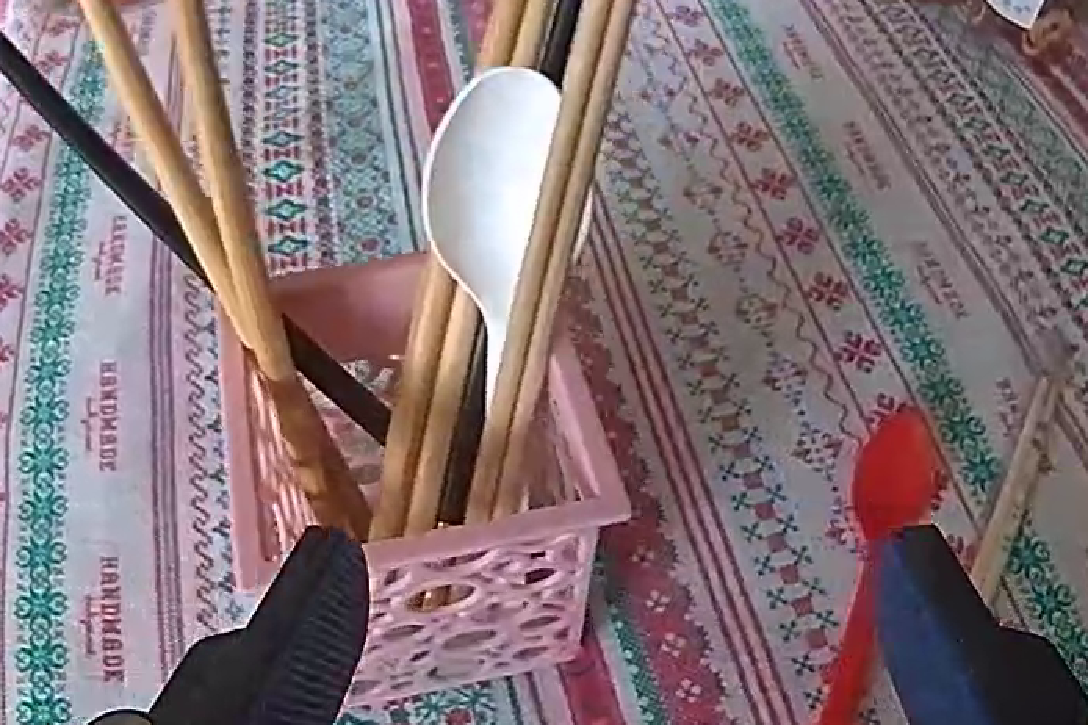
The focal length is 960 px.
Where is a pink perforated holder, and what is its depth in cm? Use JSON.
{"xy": [486, 619], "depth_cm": 21.8}
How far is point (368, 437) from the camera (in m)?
0.25
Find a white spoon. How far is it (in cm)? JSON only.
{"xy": [486, 180], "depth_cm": 19.2}
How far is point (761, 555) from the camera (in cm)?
28.6
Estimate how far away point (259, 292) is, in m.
0.18
